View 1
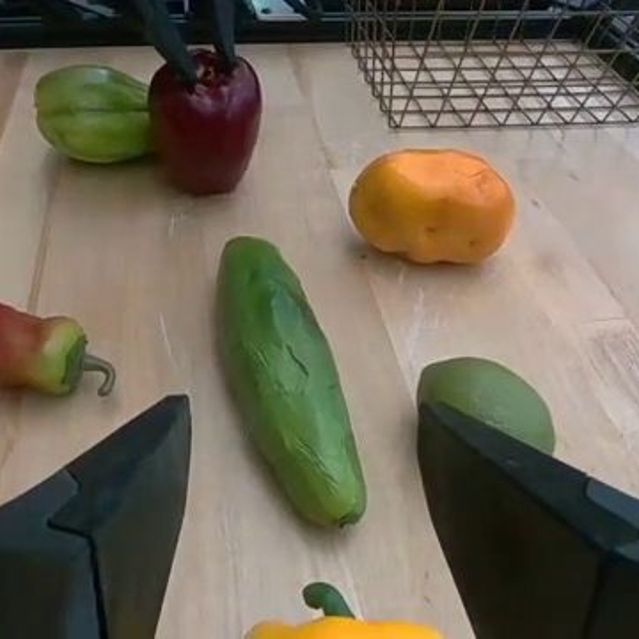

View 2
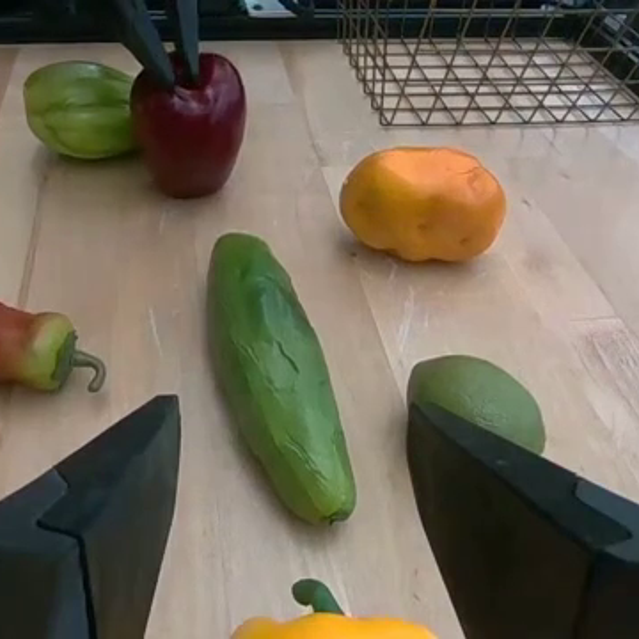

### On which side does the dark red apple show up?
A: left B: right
A

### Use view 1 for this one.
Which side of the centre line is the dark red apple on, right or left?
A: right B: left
B

